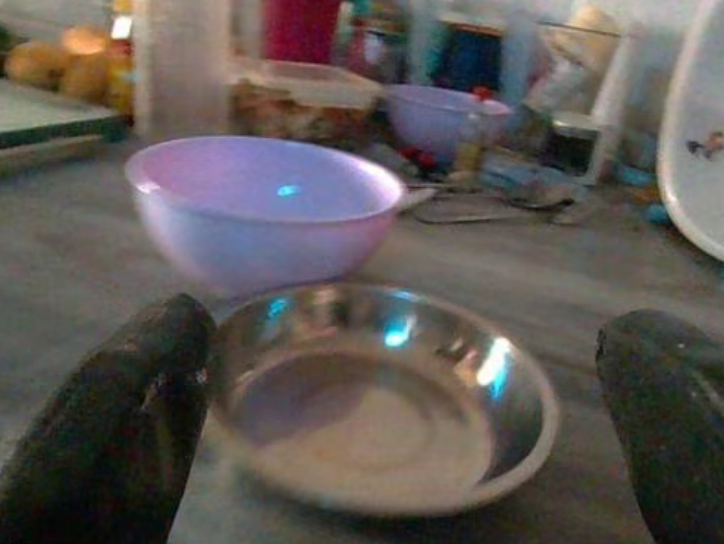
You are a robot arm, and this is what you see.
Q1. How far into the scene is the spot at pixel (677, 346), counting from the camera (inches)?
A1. 3.2 in

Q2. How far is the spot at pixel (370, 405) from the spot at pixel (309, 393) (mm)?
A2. 26 mm

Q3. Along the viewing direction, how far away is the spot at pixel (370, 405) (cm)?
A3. 24.1 cm

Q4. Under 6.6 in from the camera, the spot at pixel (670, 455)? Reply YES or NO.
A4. YES

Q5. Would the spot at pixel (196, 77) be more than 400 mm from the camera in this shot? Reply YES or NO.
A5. YES

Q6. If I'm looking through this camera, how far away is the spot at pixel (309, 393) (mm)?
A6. 242 mm

